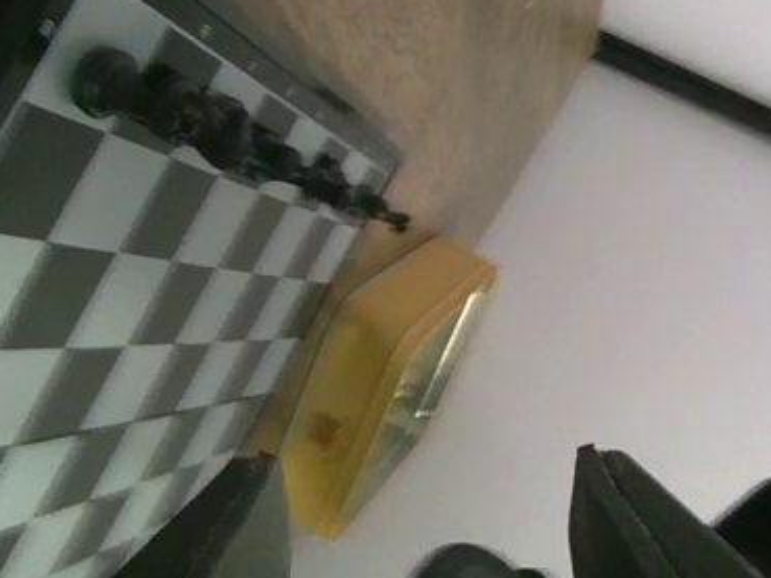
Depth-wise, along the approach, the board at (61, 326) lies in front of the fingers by 12.1 cm.
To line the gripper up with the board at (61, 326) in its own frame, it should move 10.3 cm to the left and 5.8 cm down.
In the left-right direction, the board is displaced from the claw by 10.3 cm to the left.
